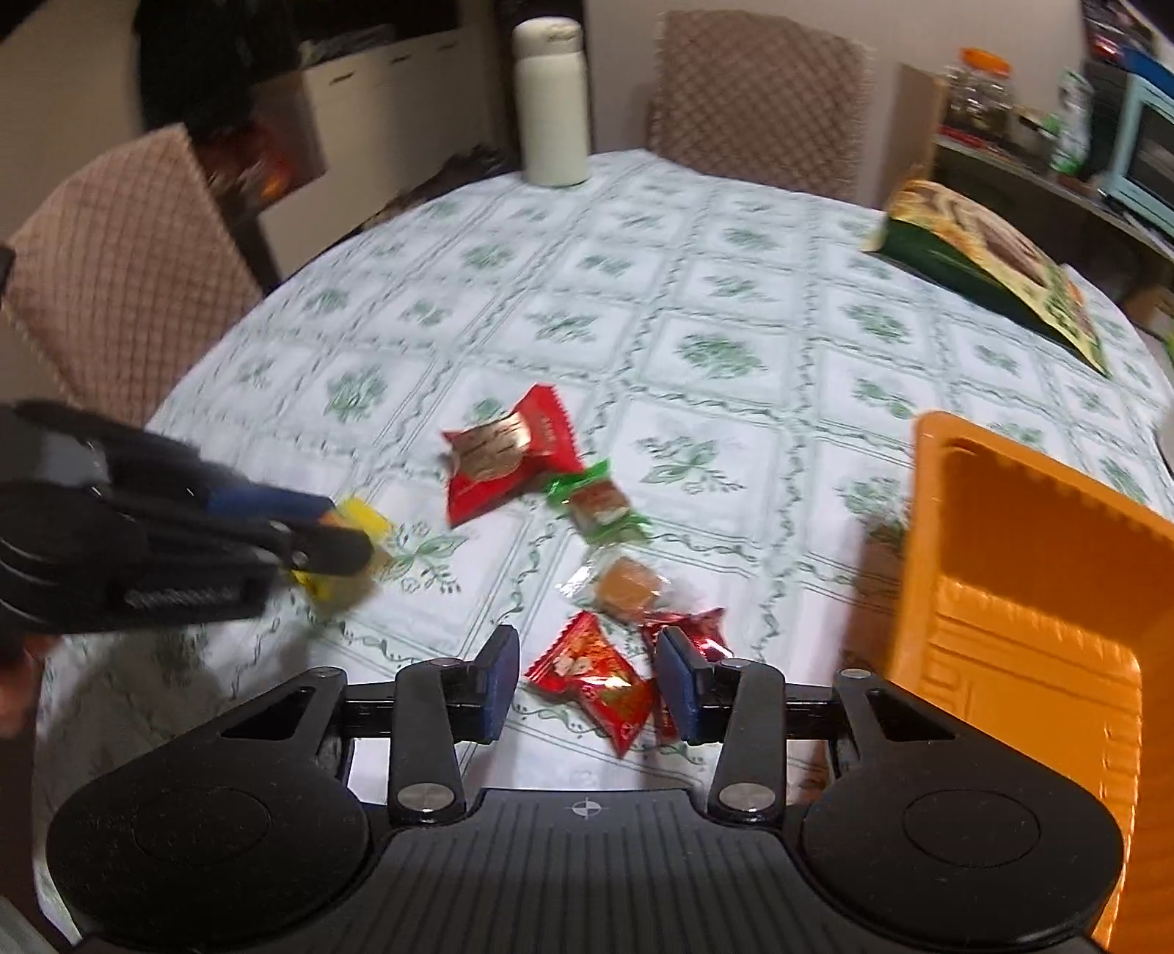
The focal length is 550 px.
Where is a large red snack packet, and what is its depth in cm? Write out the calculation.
Location: (499, 455)
Endpoints: (452, 474), (569, 423)
Size in the image = √((569 - 452)² + (474 - 423)²) = 128 px
Real size ≈ 5.7 cm
Distance from the camera = focal length × real size / size in the image = 550 × 5.7 / 128 = 24.5 cm
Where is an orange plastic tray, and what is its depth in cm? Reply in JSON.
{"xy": [1037, 588], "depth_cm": 18.3}
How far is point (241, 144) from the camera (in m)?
1.454
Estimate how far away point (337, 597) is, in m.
0.220
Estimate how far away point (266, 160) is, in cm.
154.5
